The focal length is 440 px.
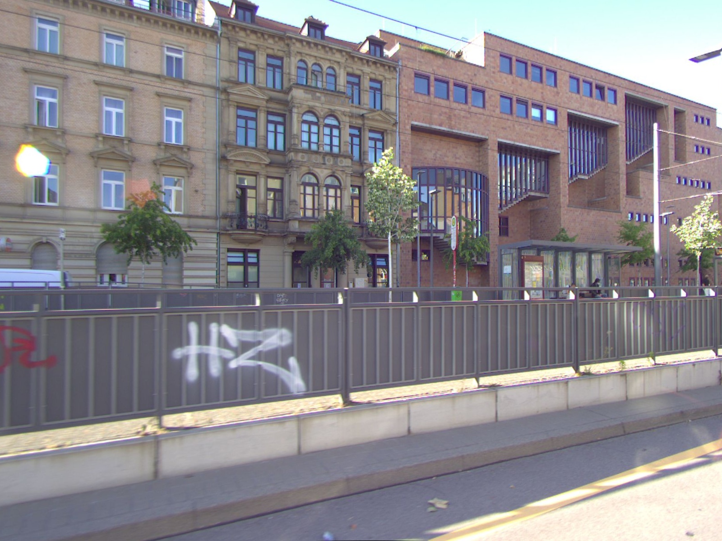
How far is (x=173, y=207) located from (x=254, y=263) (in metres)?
5.51

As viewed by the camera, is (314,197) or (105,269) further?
(314,197)

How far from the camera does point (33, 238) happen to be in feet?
74.7

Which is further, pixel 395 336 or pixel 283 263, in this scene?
pixel 283 263

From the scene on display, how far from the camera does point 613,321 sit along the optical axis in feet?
17.4

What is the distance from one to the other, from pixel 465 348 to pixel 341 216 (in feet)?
82.0

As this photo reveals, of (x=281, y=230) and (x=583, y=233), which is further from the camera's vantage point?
(x=583, y=233)

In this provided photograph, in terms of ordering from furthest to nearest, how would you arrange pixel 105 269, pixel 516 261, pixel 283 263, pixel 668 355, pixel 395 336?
pixel 283 263, pixel 105 269, pixel 516 261, pixel 668 355, pixel 395 336

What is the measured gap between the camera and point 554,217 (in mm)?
39800

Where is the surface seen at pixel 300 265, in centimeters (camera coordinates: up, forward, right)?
(27, 2621, -354)

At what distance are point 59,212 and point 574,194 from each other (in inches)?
1742

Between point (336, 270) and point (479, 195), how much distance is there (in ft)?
42.4

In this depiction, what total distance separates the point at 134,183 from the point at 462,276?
2405 cm

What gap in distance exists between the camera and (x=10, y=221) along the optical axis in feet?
73.4

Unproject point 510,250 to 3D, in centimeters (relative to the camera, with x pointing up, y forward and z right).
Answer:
(80, 1859, 630)

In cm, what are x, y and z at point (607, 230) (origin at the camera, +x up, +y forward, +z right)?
(377, 4247, 2393)

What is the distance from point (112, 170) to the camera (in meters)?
24.6

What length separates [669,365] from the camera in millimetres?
5550

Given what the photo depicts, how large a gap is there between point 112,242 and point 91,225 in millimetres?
3241

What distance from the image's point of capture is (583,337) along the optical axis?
5.07 metres

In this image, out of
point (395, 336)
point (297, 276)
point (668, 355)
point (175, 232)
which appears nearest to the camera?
point (395, 336)

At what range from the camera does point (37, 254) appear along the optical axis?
23148 mm

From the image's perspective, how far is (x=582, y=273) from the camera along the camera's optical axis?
2167 cm
